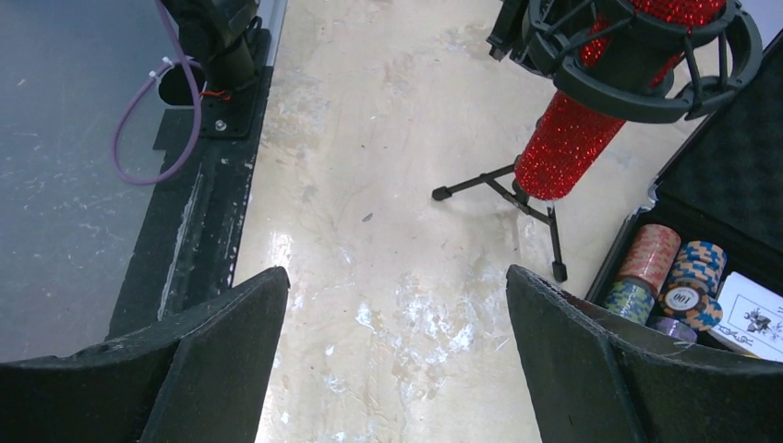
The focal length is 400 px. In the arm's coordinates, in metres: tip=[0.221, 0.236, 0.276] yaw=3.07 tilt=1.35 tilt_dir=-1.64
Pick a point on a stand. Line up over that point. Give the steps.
Stand: pixel (439, 193)
Going straight down, the gripper lands at: (393, 398)
Gap right in the image: about 0.051 m
Gap up in the image: about 0.217 m
Image right, in the arm's axes = (cos(yaw), sin(yaw)) = (cos(3.07), sin(3.07)) = (-0.997, 0.072)
Image up, in the arm's axes = (-sin(yaw), cos(yaw)) = (-0.072, -0.997)
Move = gap right * image right + gap up * image up = 0.051 * (-0.997, 0.072) + 0.217 * (-0.072, -0.997) = (-0.066, -0.213) m
Goal = tip + move = (0.221, 0.236) + (-0.066, -0.213) = (0.155, 0.023) m
Length of the move = sqrt((-0.066)^2 + (-0.213)^2) = 0.223 m
Lined up already (within 0.02 m)? 0.223 >= 0.02, so no
